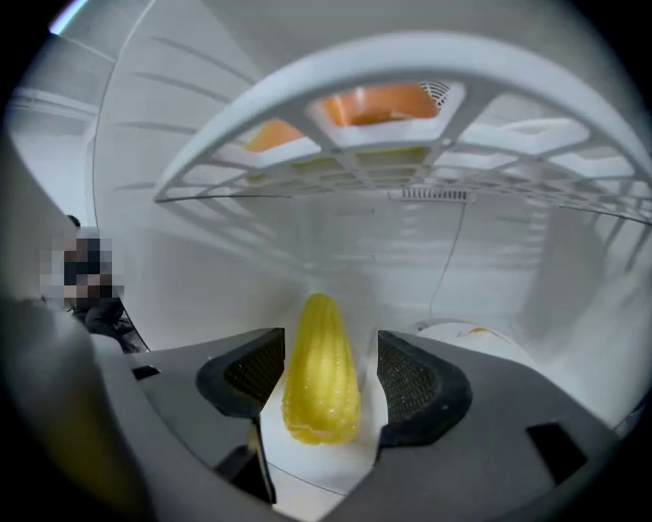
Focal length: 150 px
[request] I'd like to know the distance between point (320, 164) and point (370, 294). Report lengths in inches. Digits only.
[reply] 6.9
[request] Which object, point (422, 248) or point (286, 305), has more distance to the camera?
[reply] point (286, 305)
[request] What margin of depth does point (370, 294) have over point (400, 239)? Report lengths in inches. Digits only.
[reply] 1.2
[request] Which sits in front relative to the camera, point (320, 164) or point (331, 276)?
[reply] point (320, 164)
[request] Say how far point (331, 276) is from point (286, 305). Report lengths in inches. Digits only.
[reply] 2.9
